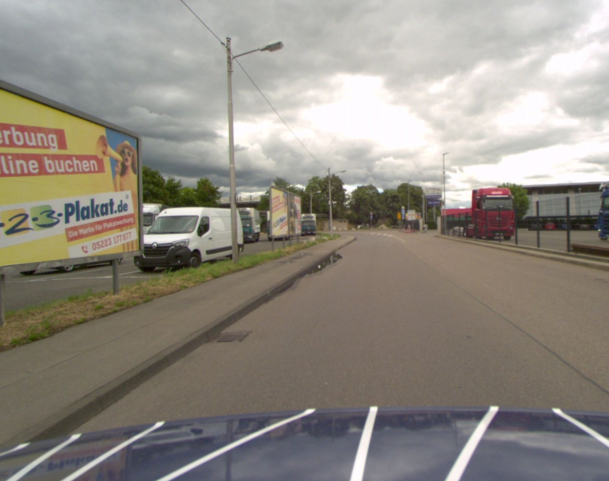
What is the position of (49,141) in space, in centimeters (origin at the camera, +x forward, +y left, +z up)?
(680, 405, 164)

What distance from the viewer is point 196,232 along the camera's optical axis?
14.4 metres

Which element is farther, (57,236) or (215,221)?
(215,221)

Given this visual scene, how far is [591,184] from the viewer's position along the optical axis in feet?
220

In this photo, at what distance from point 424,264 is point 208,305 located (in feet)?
29.9

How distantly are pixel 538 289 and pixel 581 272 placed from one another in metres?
3.38

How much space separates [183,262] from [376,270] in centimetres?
683

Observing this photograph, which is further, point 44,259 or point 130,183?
point 130,183

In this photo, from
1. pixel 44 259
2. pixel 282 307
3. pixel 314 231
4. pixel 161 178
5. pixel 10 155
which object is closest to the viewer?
pixel 10 155

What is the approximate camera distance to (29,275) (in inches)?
256

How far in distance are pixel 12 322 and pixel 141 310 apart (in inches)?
71.3

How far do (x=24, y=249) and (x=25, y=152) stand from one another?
4.91 ft

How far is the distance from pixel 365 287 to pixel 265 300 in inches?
108

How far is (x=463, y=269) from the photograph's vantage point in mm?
11571

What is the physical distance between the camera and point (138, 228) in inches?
354

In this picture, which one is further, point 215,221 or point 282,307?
point 215,221

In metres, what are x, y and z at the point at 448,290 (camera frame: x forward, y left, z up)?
(8.25, -3.59, -1.23)

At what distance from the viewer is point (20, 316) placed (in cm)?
752

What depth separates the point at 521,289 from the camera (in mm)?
7886

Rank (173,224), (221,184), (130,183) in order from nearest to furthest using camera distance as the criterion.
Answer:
(130,183), (173,224), (221,184)

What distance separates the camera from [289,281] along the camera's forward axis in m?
10.9

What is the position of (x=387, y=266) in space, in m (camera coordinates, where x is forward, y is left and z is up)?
(13.90, -3.46, -1.05)

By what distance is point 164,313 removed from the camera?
754 cm
